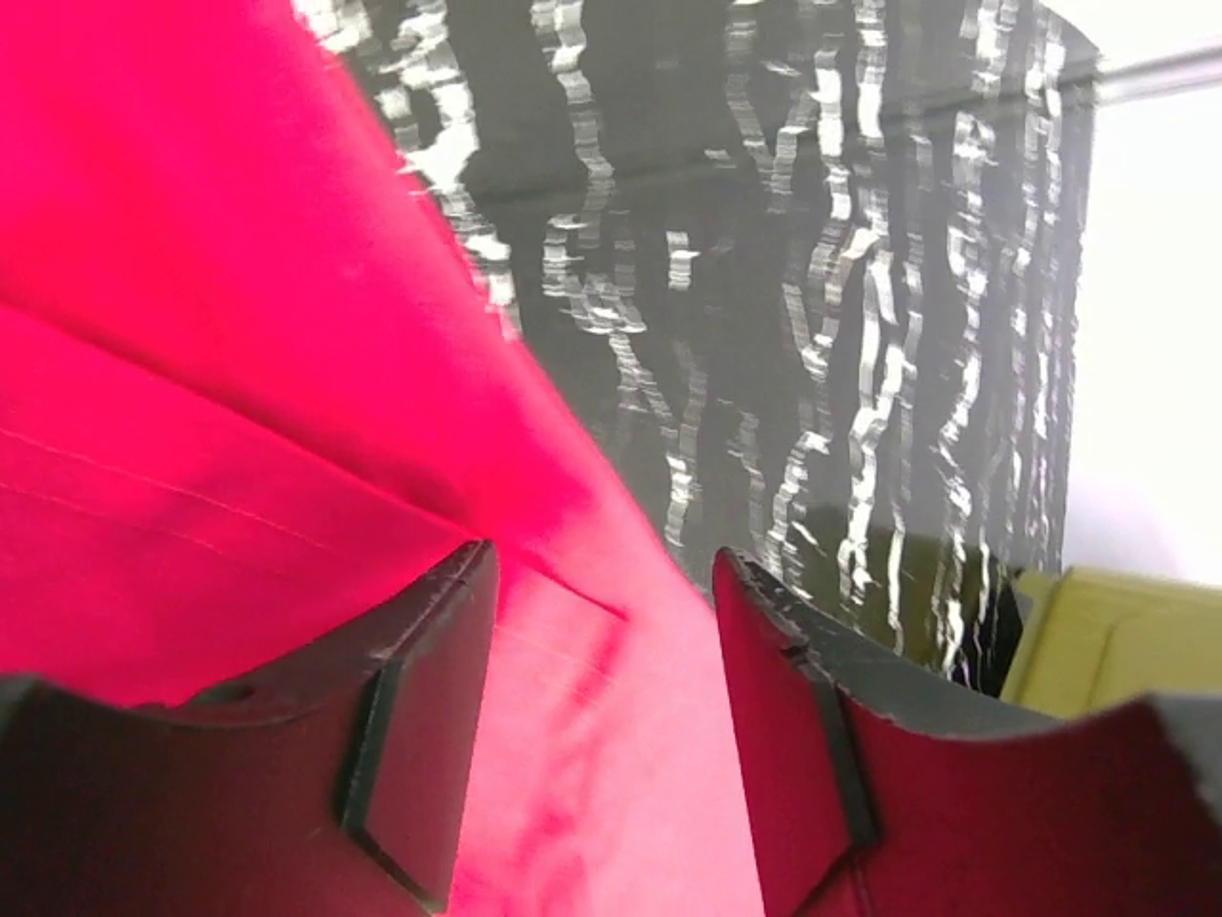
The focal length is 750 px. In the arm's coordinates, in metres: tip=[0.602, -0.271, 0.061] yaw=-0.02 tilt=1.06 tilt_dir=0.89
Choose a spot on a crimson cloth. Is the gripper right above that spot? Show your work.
Crimson cloth: pixel (270, 400)
Going straight down, the gripper lands at: (546, 548)
Offset right in the image ≈ -0.056 m
Offset up in the image ≈ 0.032 m
Image right, in the arm's axes = (cos(yaw), sin(yaw)) = (cos(-0.02), sin(-0.02)) = (1.000, -0.020)
Image up, in the arm's axes = (-sin(yaw), cos(yaw)) = (0.020, 1.000)
Move = offset right · image right + offset up · image up = -0.056 · (1.000, -0.020) + 0.032 · (0.020, 1.000) = (-0.055, 0.033) m
New position = tip + move = (0.602, -0.271) + (-0.055, 0.033) = (0.547, -0.238) m
Distance to move = √((-0.055)² + 0.033²) = 0.064 m
Lined up (within 0.02 m)? 0.064 ≥ 0.02, so no
